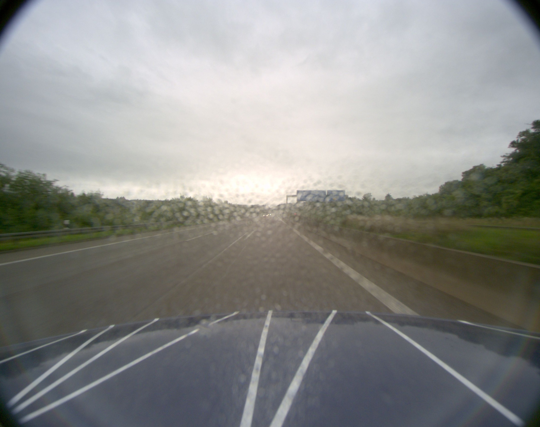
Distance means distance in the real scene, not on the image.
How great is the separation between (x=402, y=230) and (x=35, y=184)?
2510 centimetres

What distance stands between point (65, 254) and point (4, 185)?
42.7ft

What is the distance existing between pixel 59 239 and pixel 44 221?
323 cm

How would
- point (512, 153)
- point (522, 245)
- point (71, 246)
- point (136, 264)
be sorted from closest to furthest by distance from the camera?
point (522, 245), point (136, 264), point (71, 246), point (512, 153)

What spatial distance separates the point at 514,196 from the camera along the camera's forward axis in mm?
24091

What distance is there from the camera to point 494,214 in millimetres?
25973

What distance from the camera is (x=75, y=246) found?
1080 cm

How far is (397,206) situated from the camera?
161 feet

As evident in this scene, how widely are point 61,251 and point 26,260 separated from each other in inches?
73.3

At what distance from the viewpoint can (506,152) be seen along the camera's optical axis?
43.4 meters

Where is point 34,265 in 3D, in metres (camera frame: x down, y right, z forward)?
(1.81, -8.57, 6.88)

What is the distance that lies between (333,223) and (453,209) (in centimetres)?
3089

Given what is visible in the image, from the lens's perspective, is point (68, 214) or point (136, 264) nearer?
point (136, 264)

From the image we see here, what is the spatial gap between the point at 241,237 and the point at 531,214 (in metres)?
32.5

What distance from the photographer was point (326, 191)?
197 feet

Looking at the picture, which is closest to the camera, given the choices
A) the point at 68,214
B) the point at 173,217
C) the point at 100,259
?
the point at 100,259

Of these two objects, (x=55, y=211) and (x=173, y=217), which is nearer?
(x=55, y=211)

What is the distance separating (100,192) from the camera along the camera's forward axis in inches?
1126

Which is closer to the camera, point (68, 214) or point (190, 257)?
point (190, 257)

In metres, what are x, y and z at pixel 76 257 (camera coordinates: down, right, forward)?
(1.77, -8.17, 7.99)

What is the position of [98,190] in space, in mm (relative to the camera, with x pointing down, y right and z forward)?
(-3668, -25294, 27799)

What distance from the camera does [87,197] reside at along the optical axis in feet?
85.3

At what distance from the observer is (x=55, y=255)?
8704mm
